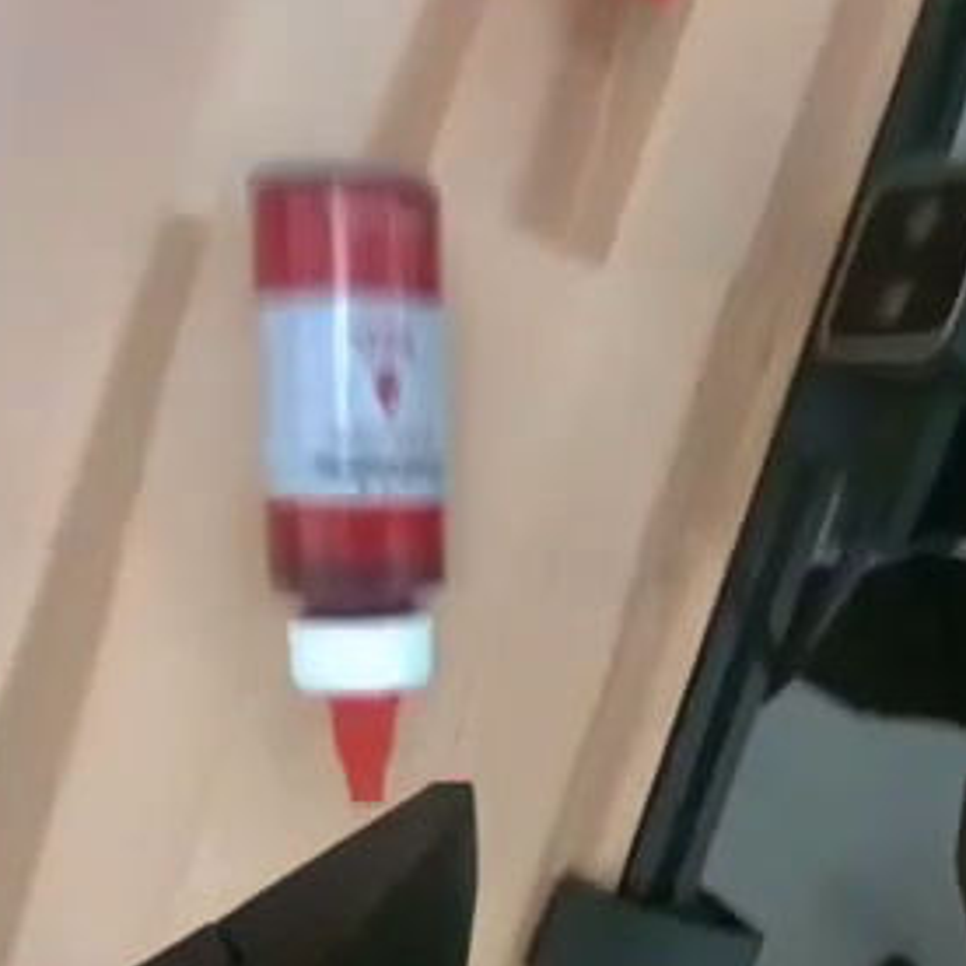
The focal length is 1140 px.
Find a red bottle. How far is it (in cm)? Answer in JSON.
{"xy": [351, 369], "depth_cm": 20.4}
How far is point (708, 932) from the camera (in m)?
0.287
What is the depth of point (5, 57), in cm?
20.3
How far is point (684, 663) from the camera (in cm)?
28.1
